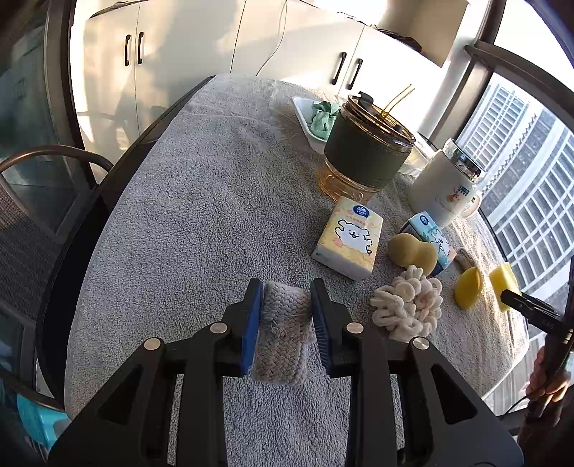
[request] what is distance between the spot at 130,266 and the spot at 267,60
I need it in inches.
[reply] 28.5 in
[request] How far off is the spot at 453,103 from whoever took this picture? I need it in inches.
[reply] 22.6 in
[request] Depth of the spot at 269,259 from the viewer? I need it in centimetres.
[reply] 18.6 cm
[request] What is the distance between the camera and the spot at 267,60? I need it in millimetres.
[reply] 571 mm
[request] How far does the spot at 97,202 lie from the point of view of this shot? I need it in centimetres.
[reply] 17.5 cm
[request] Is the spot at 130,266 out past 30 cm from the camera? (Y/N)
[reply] N
